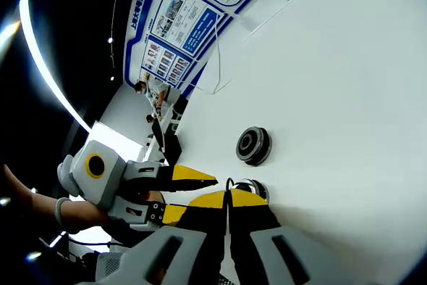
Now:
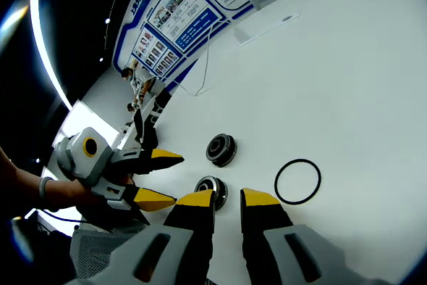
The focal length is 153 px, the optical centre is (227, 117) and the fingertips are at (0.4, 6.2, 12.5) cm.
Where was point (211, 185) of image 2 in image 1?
[248, 188]
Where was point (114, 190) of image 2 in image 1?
[135, 211]
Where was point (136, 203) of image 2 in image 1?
[166, 224]
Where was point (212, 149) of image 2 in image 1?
[243, 146]
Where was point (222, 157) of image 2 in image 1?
[257, 154]
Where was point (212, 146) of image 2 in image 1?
[243, 144]
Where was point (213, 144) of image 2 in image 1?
[244, 141]
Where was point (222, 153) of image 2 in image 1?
[256, 149]
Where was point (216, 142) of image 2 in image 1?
[246, 138]
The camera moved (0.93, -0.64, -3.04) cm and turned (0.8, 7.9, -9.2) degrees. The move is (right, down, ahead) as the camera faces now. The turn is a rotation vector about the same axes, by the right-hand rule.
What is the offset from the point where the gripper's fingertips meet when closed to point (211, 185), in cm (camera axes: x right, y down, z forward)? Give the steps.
Match in image 1: (248, 188)
Lens distortion: small
Corrected for the turn = (248, 188) rotated by (-0.8, -7.9, 9.2) degrees = (215, 191)
Shift in y = 191 - 185 = 6 px, too small to triangulate
Depth by eye: about 16.0 cm
Right of the camera: about -1.8 cm
Down from the camera: about 7.6 cm
Offset = (right, down, depth) - fingertips = (-1.8, 7.6, 16.0) - (0.4, 6.2, 12.5) = (-2.2, 1.4, 3.5) cm
Is that point where the fingertips would close? no
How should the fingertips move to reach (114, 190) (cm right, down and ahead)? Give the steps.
Match in image 1: (135, 211)
Lens distortion: too large to triangulate
Depth by eye: about 14.1 cm
Right of the camera: about -14.6 cm
Down from the camera: about 9.3 cm
Offset = (right, down, depth) - fingertips = (-14.6, 9.3, 14.1) - (0.4, 6.2, 12.5) = (-15.0, 3.1, 1.6) cm
Is that point where the fingertips would close? no
